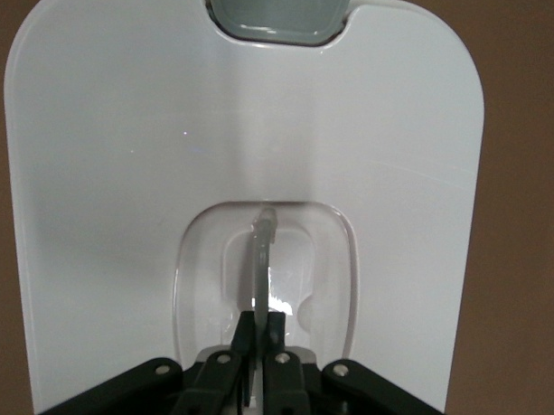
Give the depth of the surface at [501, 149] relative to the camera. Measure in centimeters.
35.1 cm, roughly.
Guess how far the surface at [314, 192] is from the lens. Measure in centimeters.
Looks like 17.4 cm.
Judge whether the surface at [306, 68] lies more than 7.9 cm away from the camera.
yes
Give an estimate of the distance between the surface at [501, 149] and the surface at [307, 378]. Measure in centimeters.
It's about 34.3 cm.
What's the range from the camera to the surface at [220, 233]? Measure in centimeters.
Looks like 17.5 cm.
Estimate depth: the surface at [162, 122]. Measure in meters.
Depth: 0.159 m.
